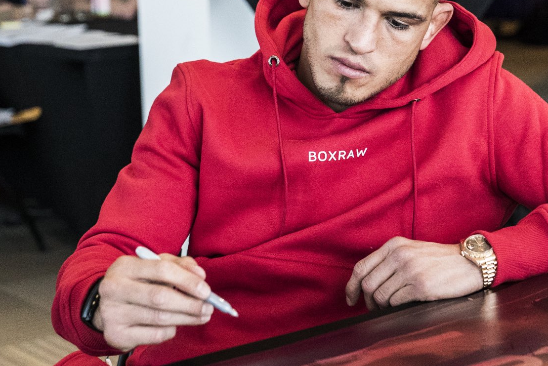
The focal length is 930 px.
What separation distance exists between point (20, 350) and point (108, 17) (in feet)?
5.79

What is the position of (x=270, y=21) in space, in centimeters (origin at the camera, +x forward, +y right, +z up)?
(141, -1, 24)

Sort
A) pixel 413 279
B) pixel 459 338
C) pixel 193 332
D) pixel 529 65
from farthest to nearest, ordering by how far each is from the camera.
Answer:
pixel 529 65 > pixel 193 332 > pixel 413 279 > pixel 459 338

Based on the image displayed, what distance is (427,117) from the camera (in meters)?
1.28

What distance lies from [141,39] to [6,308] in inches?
37.0

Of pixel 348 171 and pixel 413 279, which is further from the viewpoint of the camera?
pixel 348 171

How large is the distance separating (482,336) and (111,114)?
236cm

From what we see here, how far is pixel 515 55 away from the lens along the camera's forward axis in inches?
304

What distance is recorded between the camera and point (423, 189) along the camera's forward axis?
4.16ft

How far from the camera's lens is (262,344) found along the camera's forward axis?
2.75 ft

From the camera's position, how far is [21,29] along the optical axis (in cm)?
391

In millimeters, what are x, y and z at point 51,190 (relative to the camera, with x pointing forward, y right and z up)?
(3570, -833, -26)

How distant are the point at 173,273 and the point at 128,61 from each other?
7.24 ft

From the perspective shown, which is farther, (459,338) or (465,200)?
(465,200)

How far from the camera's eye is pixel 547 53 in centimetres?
782

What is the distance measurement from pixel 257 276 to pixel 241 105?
0.23 m

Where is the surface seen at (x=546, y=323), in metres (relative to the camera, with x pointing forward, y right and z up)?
(0.86, 0.25, -0.13)

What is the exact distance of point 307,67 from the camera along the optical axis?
1.30 meters

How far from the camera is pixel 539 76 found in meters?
6.69

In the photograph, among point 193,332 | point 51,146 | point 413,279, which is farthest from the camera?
point 51,146

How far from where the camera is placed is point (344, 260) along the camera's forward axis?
127 centimetres

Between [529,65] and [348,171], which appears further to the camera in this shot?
[529,65]

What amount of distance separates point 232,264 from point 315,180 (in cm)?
16
